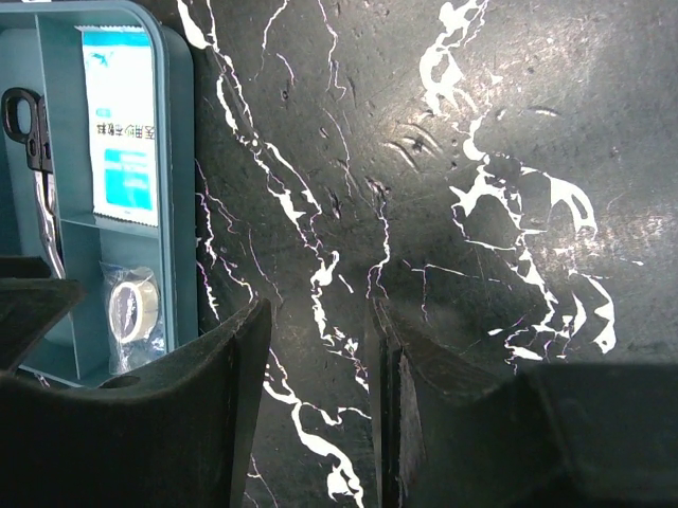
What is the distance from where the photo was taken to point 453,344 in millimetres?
199

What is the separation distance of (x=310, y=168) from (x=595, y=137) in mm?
120

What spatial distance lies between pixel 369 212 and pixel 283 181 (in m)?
0.046

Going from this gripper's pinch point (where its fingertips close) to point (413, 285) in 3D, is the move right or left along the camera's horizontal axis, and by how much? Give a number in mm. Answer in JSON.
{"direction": "right", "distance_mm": 43}

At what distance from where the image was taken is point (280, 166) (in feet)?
0.675

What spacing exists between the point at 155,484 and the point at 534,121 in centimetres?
17.1

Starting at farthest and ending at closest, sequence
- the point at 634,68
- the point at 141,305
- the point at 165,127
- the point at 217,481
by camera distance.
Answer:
the point at 141,305 → the point at 165,127 → the point at 634,68 → the point at 217,481

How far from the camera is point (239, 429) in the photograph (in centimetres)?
10.5

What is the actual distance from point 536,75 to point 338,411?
188 millimetres

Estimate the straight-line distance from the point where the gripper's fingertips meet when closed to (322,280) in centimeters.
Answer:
6.4

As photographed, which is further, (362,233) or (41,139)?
(41,139)

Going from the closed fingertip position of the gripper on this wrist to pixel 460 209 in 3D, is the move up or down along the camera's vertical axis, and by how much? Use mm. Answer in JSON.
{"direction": "up", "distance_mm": 38}

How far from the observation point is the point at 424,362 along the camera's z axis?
0.277 feet

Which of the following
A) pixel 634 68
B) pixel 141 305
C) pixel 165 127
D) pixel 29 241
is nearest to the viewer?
pixel 634 68

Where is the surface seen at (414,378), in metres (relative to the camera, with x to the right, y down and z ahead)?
(0.013, 0.022, 0.074)

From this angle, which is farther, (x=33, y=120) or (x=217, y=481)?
(x=33, y=120)

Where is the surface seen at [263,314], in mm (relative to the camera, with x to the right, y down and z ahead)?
(-25, 19, 139)

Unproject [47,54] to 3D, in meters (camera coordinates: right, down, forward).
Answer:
(-0.150, -0.104, 0.211)

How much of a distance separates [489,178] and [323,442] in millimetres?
171

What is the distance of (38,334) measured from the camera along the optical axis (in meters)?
0.206

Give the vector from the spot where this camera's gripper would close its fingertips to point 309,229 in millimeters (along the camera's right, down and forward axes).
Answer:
(-7, -31, 60)

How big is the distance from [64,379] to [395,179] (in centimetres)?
24.1

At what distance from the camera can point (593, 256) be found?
169 mm

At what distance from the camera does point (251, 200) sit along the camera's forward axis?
21.6cm

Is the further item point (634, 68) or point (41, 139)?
point (41, 139)

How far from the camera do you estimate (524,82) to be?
162 millimetres

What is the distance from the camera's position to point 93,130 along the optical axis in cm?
23.4
